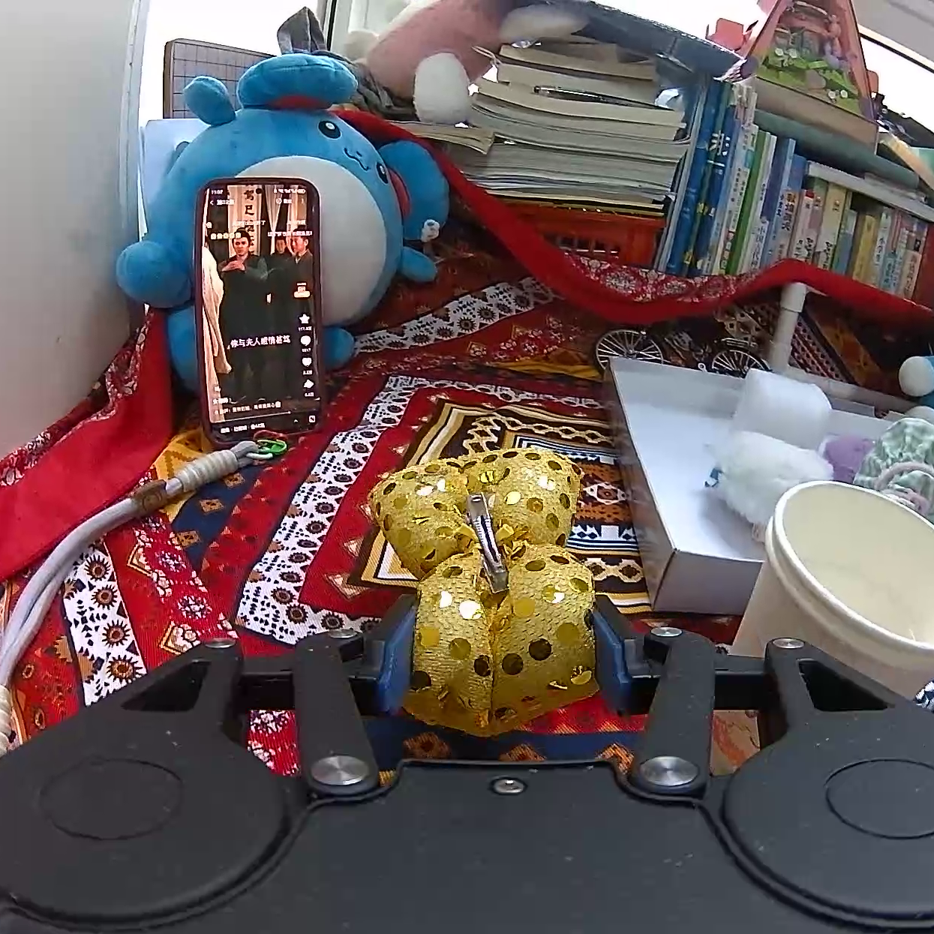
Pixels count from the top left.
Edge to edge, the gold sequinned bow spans 4.5 centimetres.
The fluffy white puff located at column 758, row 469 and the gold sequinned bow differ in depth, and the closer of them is the gold sequinned bow.
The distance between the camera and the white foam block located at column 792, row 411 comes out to 32.8 centimetres.
